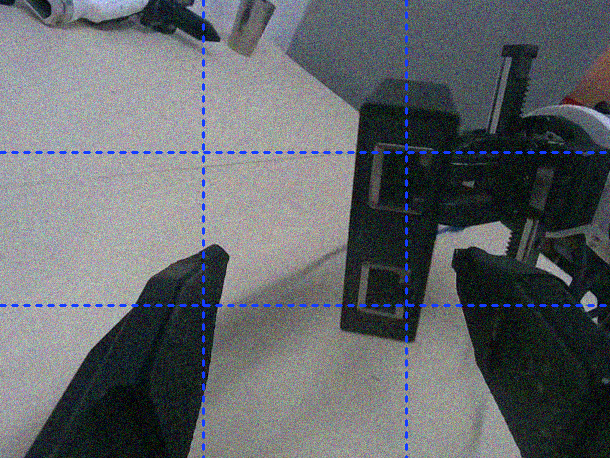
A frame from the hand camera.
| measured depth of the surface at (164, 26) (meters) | 0.534 |
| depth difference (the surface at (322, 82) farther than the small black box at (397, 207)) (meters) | 0.727 |
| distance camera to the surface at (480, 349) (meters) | 0.088 |
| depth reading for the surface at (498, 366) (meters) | 0.078 |
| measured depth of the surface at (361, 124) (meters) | 0.099 |
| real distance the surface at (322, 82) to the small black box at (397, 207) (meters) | 0.788 |
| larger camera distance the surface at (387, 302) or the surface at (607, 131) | surface at (607, 131) |
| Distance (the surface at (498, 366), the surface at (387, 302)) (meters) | 0.042 |
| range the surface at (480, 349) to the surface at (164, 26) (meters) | 0.587 |
